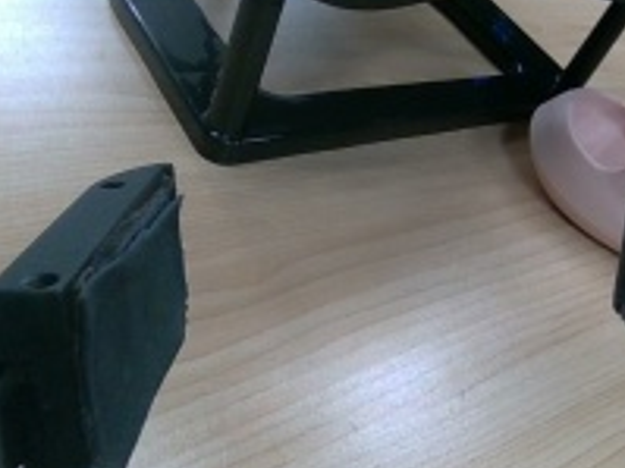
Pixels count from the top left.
Given pixel (7,205) and pixel (604,142), the farther one from the lens is pixel (604,142).
The vector from pixel (10,20) to pixel (604,142) has a length of 29.5 cm.
Looking at pixel (491,149) and pixel (497,403), what sits nearer the lens is pixel (497,403).
From where the picture was taken, pixel (494,105) is about 38.3 cm away.
As the crow flies, pixel (491,149) to pixel (497,403) is 16.2 cm.
The real-world distance between pixel (494,105) and pixel (7,205) is approximately 25.8 cm.
Pixel (10,20) appears at a camera distance of 31.9 cm.
Looking through the camera, pixel (155,58) is about 31.9 cm away.
